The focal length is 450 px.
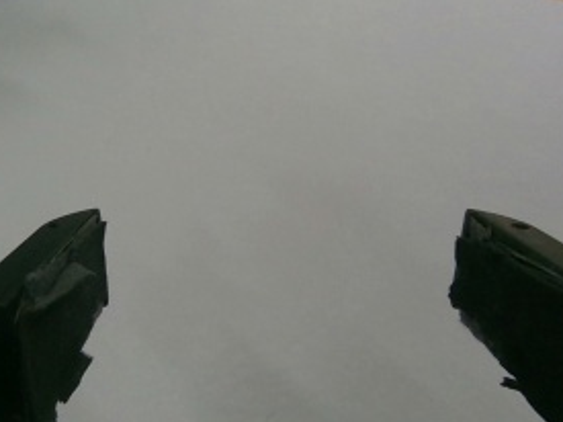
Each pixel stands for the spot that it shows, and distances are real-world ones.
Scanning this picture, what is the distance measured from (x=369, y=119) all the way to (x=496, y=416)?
15.9cm

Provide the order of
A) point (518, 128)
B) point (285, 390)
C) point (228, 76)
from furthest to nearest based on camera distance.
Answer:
point (228, 76)
point (518, 128)
point (285, 390)

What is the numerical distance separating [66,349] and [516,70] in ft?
0.98

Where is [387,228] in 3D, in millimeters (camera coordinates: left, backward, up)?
(-48, -211, -8)

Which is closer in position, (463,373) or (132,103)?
(463,373)

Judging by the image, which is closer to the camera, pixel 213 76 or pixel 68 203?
pixel 68 203

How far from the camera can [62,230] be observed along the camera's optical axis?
0.270ft

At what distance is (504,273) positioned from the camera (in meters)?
0.09

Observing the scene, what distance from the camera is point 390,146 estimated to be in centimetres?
24.4

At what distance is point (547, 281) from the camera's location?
0.249 feet

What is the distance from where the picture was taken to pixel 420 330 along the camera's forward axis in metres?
0.18

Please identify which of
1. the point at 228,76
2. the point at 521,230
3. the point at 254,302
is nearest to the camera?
the point at 521,230

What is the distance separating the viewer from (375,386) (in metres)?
0.17

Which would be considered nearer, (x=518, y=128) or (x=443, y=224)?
(x=443, y=224)

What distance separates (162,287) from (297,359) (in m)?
0.07

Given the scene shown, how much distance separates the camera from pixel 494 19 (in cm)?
32.5

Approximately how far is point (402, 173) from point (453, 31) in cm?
14.5

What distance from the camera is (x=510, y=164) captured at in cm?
23.4

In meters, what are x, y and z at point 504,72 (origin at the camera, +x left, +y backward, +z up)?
(-0.135, -0.284, 0.085)

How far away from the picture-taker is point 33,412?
0.06 meters

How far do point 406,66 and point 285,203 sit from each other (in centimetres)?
13.7

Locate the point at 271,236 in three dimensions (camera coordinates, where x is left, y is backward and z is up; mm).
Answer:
(5, -209, -12)

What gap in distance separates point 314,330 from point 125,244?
0.10m
